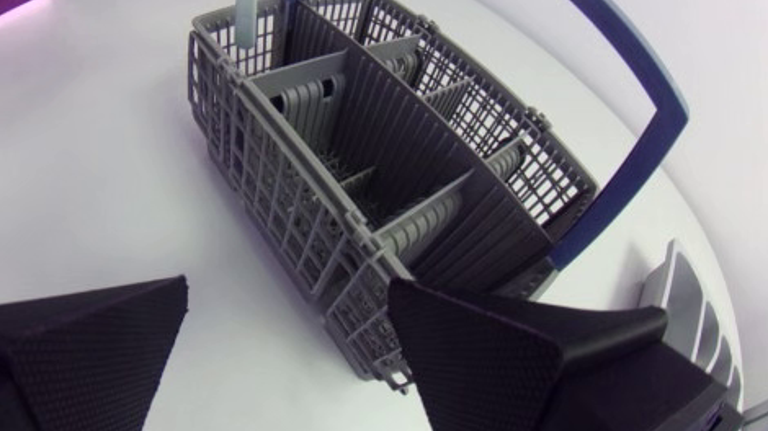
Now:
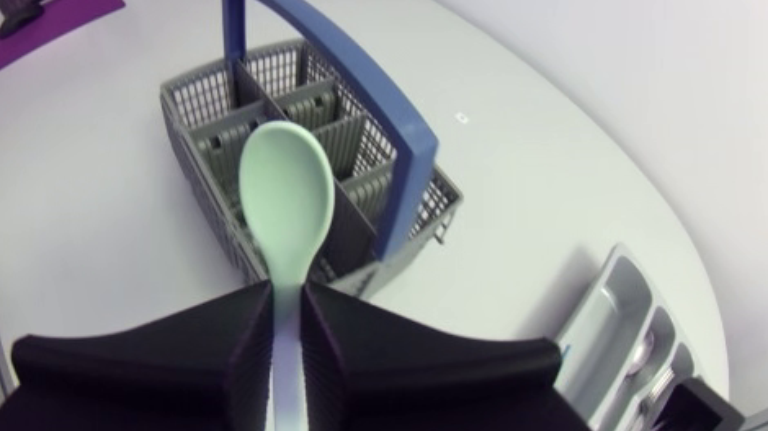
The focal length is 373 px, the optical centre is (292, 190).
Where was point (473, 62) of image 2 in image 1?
[504, 49]
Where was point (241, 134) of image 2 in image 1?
[312, 94]
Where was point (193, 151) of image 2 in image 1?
[260, 103]
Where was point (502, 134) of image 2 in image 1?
hidden
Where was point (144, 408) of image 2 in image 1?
on the gripper
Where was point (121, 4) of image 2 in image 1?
out of view
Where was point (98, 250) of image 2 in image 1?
[85, 262]
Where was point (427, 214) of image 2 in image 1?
[562, 205]
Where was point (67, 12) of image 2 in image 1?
out of view
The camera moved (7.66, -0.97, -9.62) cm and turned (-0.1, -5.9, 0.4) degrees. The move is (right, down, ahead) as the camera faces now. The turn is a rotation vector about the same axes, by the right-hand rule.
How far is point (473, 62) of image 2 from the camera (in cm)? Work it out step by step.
Match in image 1: (504, 49)
Lens distortion: too large to triangulate
Depth ≈ 54.0 cm
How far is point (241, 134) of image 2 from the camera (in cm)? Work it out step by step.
Match in image 1: (312, 94)
Lens distortion: small
With the camera's turn undone = (312, 94) rotated by (0.1, 5.9, -0.4) degrees = (350, 92)
Parallax in x = 350 - 241 = 109 px
Pixels from centre = 350 - 292 = 58 px
Depth = (focal length * move right - pixels from centre * move ahead) / parallax = (373 * 7.66 - 58 * (-9.62)) / 109 = (2857.18 - (-557.96)) / 109 = 3415.14 / 109 = 31.3 cm
